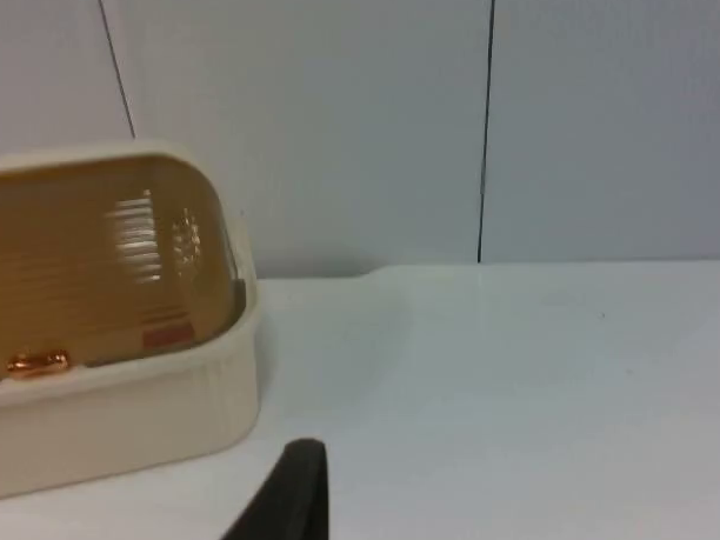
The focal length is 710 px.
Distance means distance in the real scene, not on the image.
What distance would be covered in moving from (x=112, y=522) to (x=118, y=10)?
0.503 meters

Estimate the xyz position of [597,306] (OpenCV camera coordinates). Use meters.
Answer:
(0.265, 0.041, 0.806)

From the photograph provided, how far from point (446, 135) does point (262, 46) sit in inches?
8.54

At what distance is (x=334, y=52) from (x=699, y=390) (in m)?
0.492

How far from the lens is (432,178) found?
827mm

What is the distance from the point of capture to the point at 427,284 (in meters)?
0.861

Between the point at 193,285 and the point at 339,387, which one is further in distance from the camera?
the point at 339,387

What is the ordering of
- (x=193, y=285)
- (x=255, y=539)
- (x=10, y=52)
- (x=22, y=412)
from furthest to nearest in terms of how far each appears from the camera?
(x=10, y=52) → (x=193, y=285) → (x=22, y=412) → (x=255, y=539)

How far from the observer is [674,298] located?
81.0cm

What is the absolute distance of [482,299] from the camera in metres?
0.829

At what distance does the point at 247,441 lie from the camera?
0.659 m

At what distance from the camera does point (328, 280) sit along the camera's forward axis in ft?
2.890

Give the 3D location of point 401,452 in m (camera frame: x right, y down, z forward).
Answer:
(0.037, 0.164, 0.638)

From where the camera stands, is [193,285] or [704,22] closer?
[193,285]

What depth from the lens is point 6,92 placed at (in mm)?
810

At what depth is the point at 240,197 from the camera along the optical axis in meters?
0.861

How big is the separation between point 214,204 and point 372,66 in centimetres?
24.9

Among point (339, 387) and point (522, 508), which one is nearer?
point (522, 508)

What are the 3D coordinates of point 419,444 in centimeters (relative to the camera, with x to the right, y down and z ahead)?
(5.4, 15.8, 64.5)

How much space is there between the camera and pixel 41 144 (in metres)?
0.843

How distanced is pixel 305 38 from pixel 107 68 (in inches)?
8.63

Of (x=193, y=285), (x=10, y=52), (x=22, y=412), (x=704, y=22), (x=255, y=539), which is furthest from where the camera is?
(x=10, y=52)

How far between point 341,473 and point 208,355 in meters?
0.160
